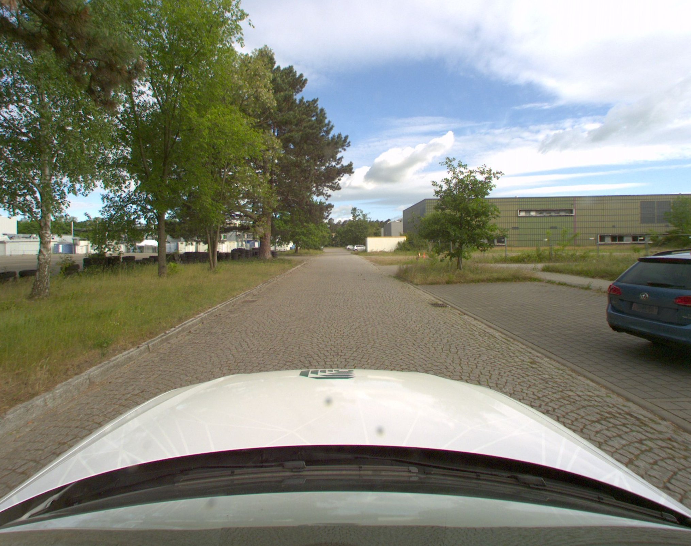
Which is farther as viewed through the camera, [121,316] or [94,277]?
[94,277]

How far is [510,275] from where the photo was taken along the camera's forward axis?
14039 millimetres

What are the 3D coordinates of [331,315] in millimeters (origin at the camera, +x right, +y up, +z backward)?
(-347, -924, -7618)

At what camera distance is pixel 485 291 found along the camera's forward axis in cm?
1157

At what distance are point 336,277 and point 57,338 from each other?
12.6 m

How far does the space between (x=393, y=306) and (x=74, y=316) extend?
687cm

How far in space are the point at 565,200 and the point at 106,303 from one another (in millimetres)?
78209

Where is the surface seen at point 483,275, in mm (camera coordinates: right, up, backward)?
(5690, -43, -14382)

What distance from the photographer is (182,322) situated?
21.9 ft

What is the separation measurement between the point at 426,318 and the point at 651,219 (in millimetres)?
83805

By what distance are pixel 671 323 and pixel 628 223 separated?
8142 centimetres

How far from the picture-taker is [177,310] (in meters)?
7.06

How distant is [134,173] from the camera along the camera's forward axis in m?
11.9

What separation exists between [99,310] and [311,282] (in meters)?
9.01

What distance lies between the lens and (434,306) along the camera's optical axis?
30.0 ft

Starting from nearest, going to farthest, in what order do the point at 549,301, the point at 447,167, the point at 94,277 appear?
the point at 549,301, the point at 94,277, the point at 447,167

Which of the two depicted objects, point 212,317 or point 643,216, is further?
point 643,216

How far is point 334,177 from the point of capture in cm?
2964

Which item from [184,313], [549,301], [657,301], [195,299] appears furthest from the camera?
[549,301]

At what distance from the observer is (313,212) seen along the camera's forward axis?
1190 inches

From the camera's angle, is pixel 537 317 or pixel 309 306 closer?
pixel 537 317

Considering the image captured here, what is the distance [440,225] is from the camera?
15.0 meters

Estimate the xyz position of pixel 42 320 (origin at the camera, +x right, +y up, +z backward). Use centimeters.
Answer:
(-451, -70, -467)
